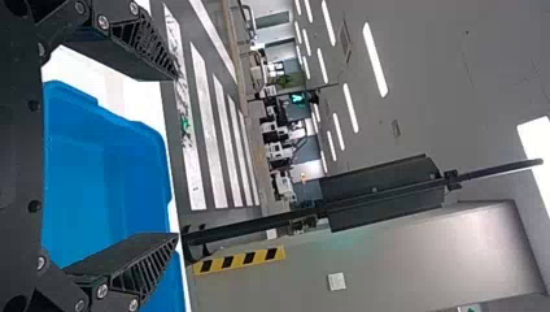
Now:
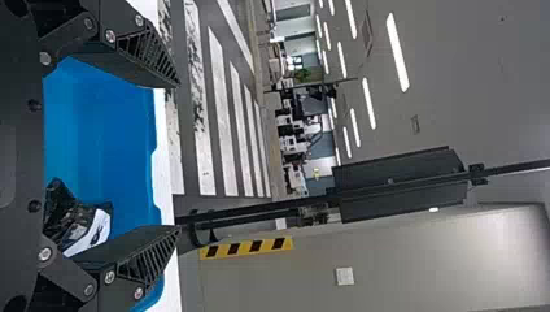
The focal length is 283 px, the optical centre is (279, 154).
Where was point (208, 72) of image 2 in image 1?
[192, 87]
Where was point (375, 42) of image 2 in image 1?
[353, 49]
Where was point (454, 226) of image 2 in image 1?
[436, 227]
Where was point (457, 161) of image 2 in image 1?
[433, 168]
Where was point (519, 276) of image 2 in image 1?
[496, 269]
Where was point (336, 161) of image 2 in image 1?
[322, 164]
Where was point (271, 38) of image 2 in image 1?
[252, 45]
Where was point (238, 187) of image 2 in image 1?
[227, 199]
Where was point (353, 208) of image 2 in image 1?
[341, 218]
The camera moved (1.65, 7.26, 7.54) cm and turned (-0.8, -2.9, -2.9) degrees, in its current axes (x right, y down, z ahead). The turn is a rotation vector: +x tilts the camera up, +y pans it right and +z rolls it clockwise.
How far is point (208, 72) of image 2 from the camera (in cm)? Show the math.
Same point in image 1: (192, 87)
Lens distortion: small
With the camera's turn undone = (192, 87) rotated by (0.8, 2.9, 2.9) degrees = (211, 80)
Disparity in y = 80 − 72 = 8 px, too small to triangulate
Estimated depth ≈ 336.8 cm
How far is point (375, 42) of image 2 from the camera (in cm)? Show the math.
Same point in image 1: (353, 49)
Lens distortion: small
With the camera's turn undone = (353, 49) rotated by (0.8, 2.9, 2.9) degrees = (374, 47)
Disparity in y = 47 − 42 = 5 px, too small to triangulate
Estimated depth ≈ 544.3 cm
